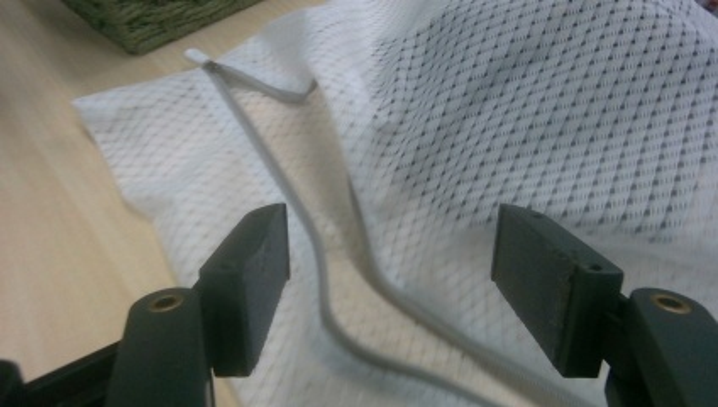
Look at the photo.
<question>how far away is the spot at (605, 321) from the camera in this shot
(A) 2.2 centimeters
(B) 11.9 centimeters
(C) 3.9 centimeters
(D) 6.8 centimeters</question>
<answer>D</answer>
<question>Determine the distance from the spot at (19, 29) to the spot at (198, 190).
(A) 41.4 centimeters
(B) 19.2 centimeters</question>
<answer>B</answer>
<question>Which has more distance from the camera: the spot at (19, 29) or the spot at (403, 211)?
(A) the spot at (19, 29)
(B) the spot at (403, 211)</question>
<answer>A</answer>
